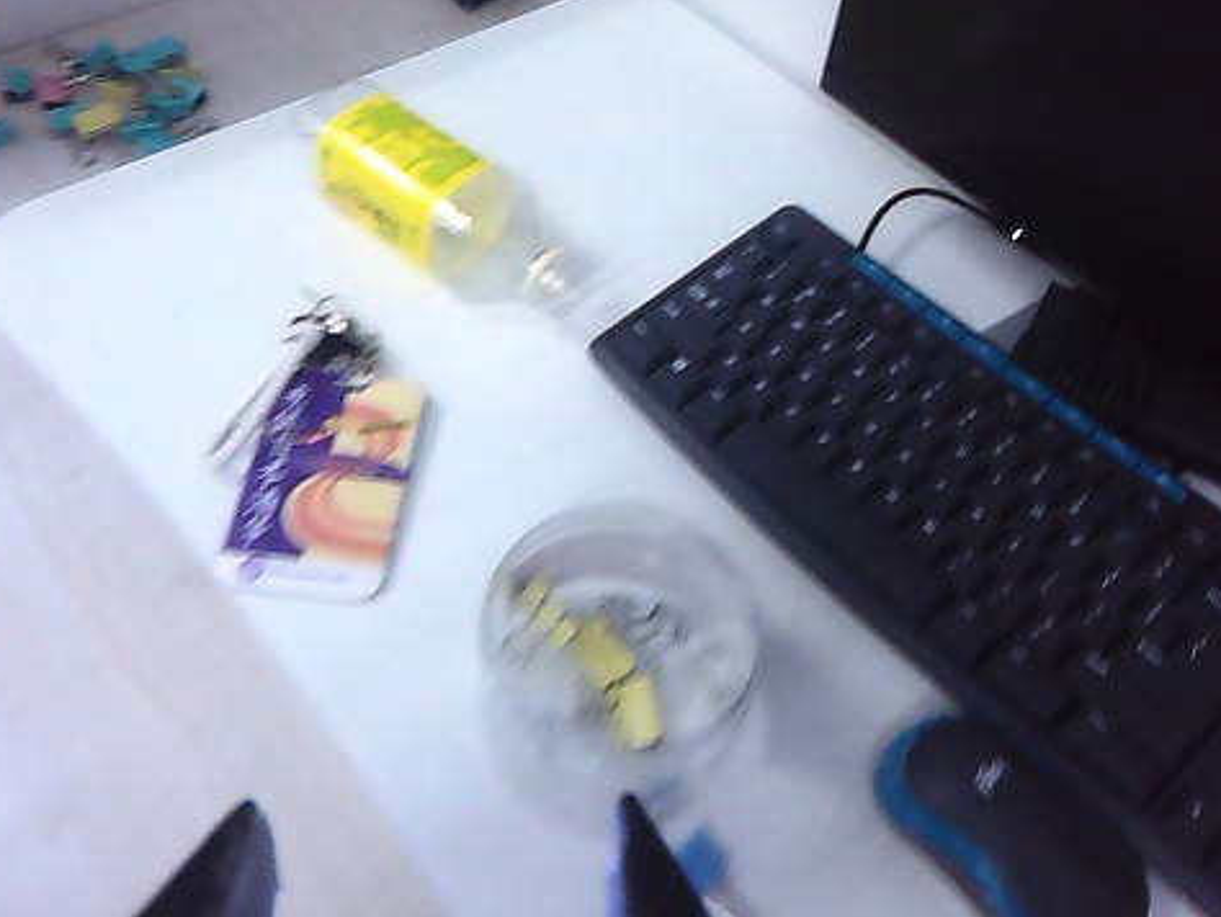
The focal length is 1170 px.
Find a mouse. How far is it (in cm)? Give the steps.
Position in the image: (1021, 843)
Opposite edges: (965, 892), (1069, 788)
Size in pixels = √((1069 - 965)² + (892 - 788)²) = 147 px
True size ≈ 5.1 cm
Distance = focal length · true size / size in pixels = 1170 · 5.1 / 147 = 40.6 cm
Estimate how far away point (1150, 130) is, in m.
0.452
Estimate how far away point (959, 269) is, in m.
0.627
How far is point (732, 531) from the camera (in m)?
0.508
